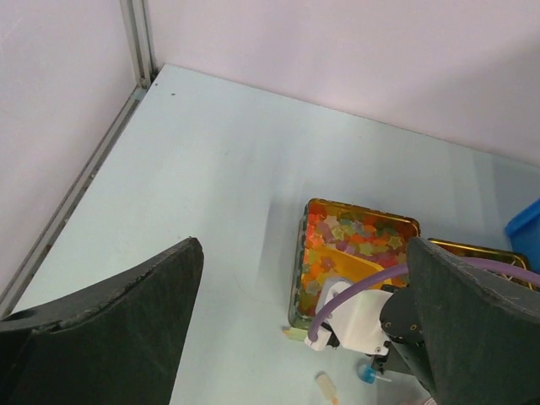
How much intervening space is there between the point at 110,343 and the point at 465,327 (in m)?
0.087

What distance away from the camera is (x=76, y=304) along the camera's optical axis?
86 millimetres

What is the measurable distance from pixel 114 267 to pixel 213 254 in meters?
0.123

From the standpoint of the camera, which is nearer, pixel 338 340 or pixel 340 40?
pixel 338 340

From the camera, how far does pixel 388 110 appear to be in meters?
0.665

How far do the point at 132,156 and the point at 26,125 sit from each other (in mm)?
152

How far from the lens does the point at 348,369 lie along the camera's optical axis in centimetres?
44.2

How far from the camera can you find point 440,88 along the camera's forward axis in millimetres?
605

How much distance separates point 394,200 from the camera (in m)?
0.597

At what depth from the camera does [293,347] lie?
1.474 ft

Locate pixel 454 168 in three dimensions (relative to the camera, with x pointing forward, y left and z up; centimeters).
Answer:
(66.0, -35.2, 6.5)

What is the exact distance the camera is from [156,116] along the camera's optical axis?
0.623 meters

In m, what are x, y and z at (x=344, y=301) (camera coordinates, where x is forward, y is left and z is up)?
(0.305, -0.064, -0.085)

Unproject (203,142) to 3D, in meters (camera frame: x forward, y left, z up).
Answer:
(0.608, 0.107, 0.099)

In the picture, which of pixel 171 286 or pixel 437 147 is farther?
pixel 437 147

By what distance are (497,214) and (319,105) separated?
38.5 cm

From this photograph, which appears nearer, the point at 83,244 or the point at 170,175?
the point at 83,244

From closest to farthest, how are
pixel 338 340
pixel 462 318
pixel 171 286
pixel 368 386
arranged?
pixel 462 318
pixel 171 286
pixel 338 340
pixel 368 386

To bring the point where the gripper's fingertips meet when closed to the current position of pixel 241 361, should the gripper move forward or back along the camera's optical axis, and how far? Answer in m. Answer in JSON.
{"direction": "forward", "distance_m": 0.285}

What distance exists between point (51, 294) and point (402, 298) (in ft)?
1.330

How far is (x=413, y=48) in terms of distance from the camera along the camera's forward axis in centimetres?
56.0

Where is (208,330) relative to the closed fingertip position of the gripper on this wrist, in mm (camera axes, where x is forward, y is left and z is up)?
(301, 86, -138)

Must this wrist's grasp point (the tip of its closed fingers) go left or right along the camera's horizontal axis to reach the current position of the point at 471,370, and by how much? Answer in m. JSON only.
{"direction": "right", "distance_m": 0.038}

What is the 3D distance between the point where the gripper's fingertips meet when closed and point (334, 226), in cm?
39.4

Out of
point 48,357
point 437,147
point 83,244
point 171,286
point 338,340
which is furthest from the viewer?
point 437,147

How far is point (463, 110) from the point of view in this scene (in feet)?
2.070

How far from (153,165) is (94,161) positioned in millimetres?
96
